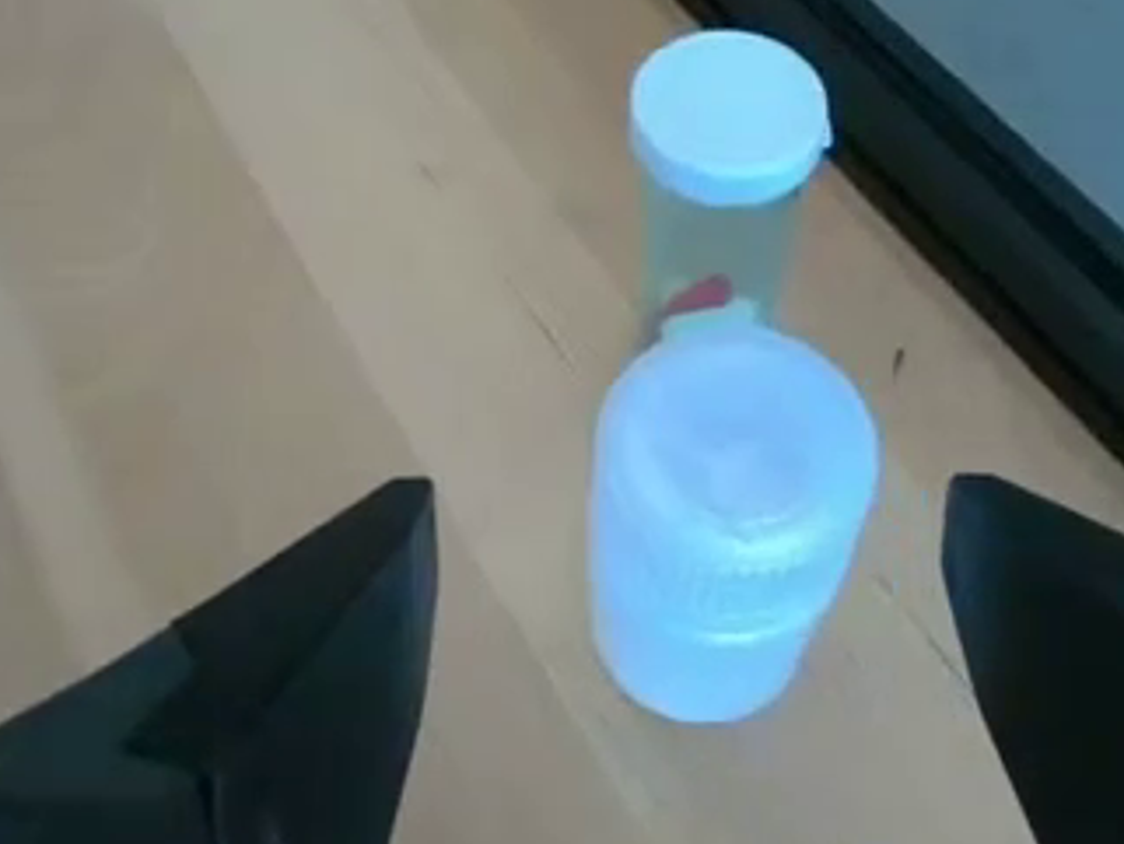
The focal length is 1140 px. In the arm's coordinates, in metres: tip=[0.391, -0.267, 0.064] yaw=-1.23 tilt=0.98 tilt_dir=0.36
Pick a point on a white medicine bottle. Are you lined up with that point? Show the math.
White medicine bottle: pixel (733, 565)
Where the gripper would land if lowered vertically: (707, 630)
Gap right in the picture ≈ 0.002 m
Gap up in the picture ≈ 0.002 m
Picture right, in the arm's axes = (cos(yaw), sin(yaw)) = (cos(-1.23), sin(-1.23)) = (0.334, -0.942)
Picture up, in the arm's axes = (-sin(yaw), cos(yaw)) = (0.942, 0.334)
Move = gap right × picture right + gap up × picture up = 0.002 × (0.334, -0.942) + 0.002 × (0.942, 0.334) = (0.003, -0.001) m
Target = tip + move = (0.391, -0.267) + (0.003, -0.001) = (0.394, -0.268) m
Length of the move = √(0.003² + (-0.001)²) = 0.003 m
Lined up (within 0.02 m)? 0.003 < 0.02, so yes
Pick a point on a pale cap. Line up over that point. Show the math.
Pale cap: pixel (726, 187)
Where the gripper would land if lowered vertically: (707, 630)
Gap right in the picture ≈ 0.004 m
Gap up in the picture ≈ 0.054 m
Picture right, in the arm's axes = (cos(yaw), sin(yaw)) = (cos(-1.23), sin(-1.23)) = (0.334, -0.942)
Picture up, in the arm's axes = (-sin(yaw), cos(yaw)) = (0.942, 0.334)
Move = gap right × picture right + gap up × picture up = 0.004 × (0.334, -0.942) + 0.054 × (0.942, 0.334) = (0.052, 0.014) m
Target = tip + move = (0.391, -0.267) + (0.052, 0.014) = (0.443, -0.253) m
Length of the move = √(0.052² + 0.014²) = 0.054 m
Lined up to begin with (within 0.02 m)? 0.054 ≥ 0.02, so no
